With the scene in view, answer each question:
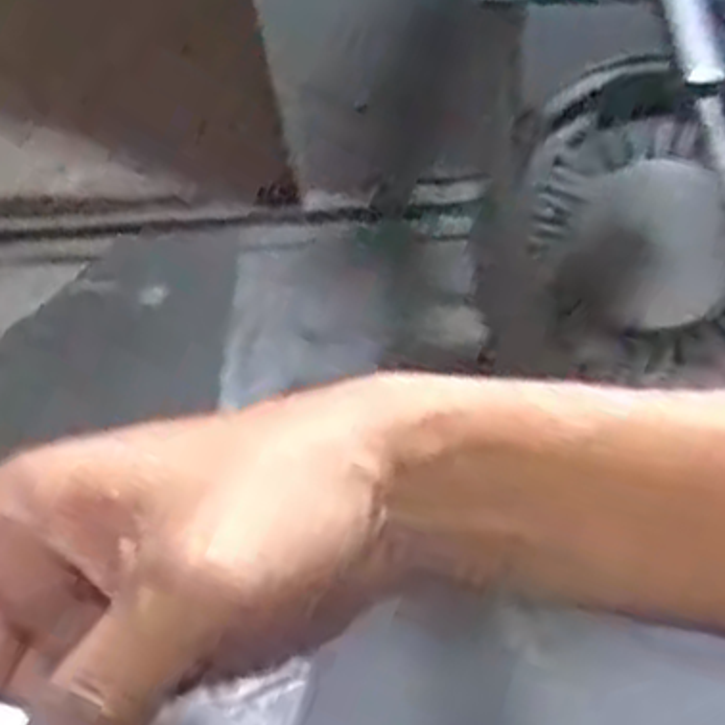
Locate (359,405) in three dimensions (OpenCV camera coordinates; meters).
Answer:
(-0.001, 0.011, 0.387)

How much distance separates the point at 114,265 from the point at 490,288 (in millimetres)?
457

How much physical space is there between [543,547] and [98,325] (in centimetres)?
141.5

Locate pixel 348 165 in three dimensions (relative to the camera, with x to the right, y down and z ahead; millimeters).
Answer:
(-17, -242, 1812)

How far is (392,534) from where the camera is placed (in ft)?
1.287

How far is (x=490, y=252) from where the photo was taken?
1712 mm

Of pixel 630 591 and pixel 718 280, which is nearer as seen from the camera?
pixel 630 591

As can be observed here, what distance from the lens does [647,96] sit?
1332 mm

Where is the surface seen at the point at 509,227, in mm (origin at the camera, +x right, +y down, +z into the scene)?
(167, -154, 1667)

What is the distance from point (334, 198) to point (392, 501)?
1453 mm

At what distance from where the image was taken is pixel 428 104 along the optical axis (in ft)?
5.764

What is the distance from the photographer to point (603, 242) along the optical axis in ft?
4.813

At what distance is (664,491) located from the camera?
404mm

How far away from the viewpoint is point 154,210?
184.4 cm

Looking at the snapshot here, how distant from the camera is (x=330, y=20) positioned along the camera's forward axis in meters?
1.727

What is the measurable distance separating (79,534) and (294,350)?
1.459 metres

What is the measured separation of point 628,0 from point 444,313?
757mm

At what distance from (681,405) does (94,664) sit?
17.6 cm

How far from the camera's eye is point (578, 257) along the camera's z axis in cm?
148.0
